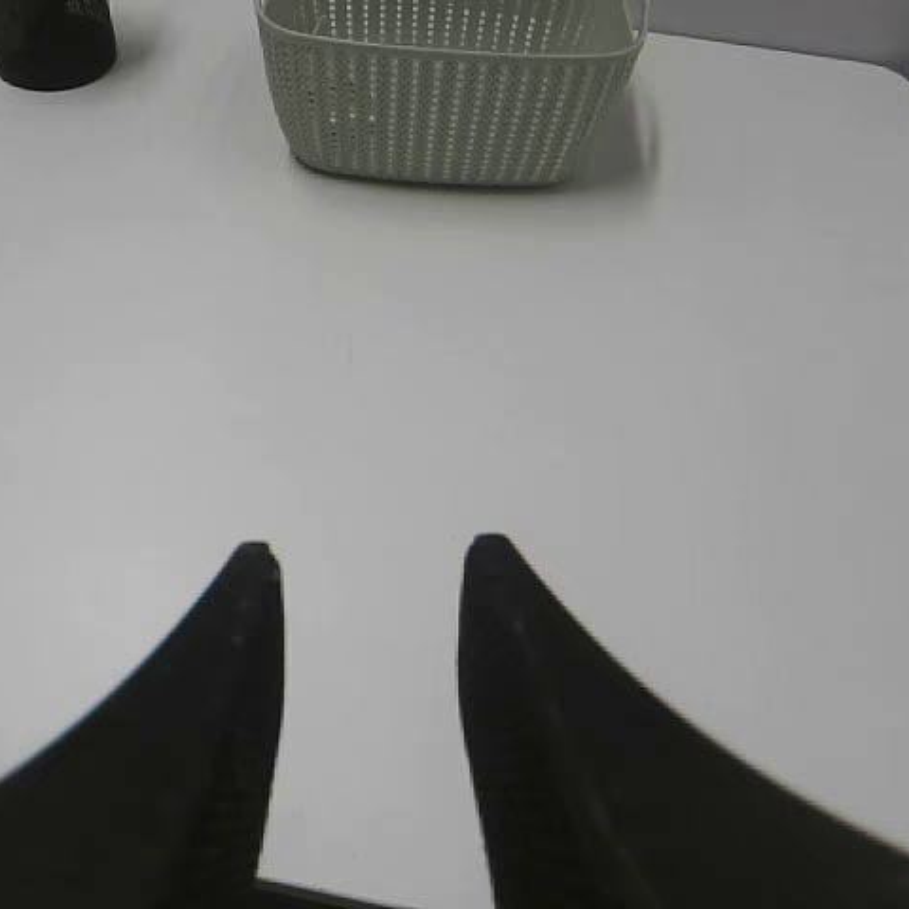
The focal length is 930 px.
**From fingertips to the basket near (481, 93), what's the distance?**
approx 41.4 centimetres

